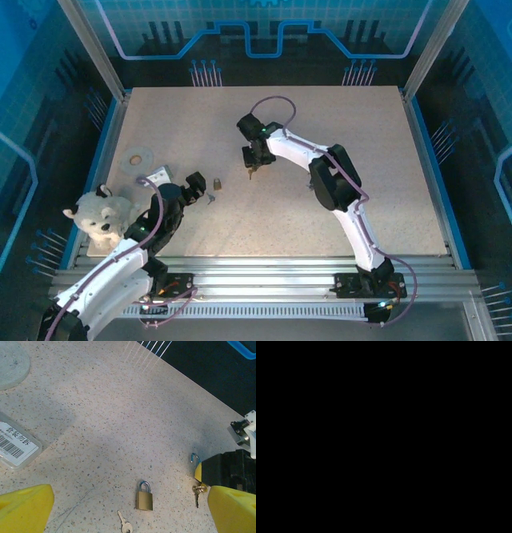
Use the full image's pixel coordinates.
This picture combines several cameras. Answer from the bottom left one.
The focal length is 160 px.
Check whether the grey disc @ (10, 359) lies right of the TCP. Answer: No.
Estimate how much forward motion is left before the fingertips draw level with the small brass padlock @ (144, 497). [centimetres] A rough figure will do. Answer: Looks like 9 centimetres.
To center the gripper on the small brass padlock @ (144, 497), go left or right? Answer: It's right for the small brass padlock @ (144, 497).
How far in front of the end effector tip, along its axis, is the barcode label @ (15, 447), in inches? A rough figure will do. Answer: Something like 3 inches.
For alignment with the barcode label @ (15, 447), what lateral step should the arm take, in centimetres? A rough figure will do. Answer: It comes to 13 centimetres left.
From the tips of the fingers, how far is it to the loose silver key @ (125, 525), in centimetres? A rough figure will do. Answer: Estimated at 14 centimetres.
